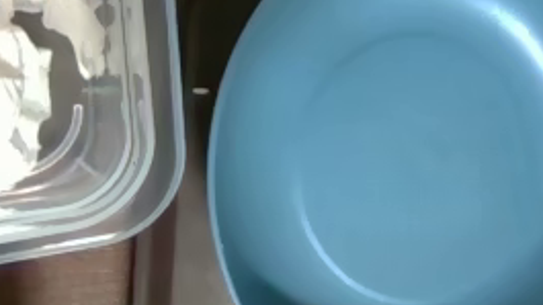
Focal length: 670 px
If you measured straight from the point at 128,271 to the point at 500,99 with a ruler, what would you get?
A. 17.3 cm
B. 40.0 cm
C. 26.3 cm
Answer:
A
If you measured straight from the point at 91,111 to the point at 105,252 with a ruler, what would you get?
A. 8.9 cm
B. 5.1 cm
C. 15.5 cm
Answer:
B
If you measured straight from the point at 441,172 to the point at 50,152 with a ruler, what would you get?
A. 7.7 cm
B. 31.2 cm
C. 15.5 cm
Answer:
C
Which sits in front relative to the camera, the point at 50,152 or the point at 500,99?
A. the point at 50,152
B. the point at 500,99
Answer:
A
Depth of the point at 105,252 from the viewer?
A. 15.4 cm
B. 25.2 cm
Answer:
B
The point at 91,111 is how far from the camera?
A. 24.1 cm
B. 36.6 cm
C. 15.9 cm
D. 55.7 cm
Answer:
A
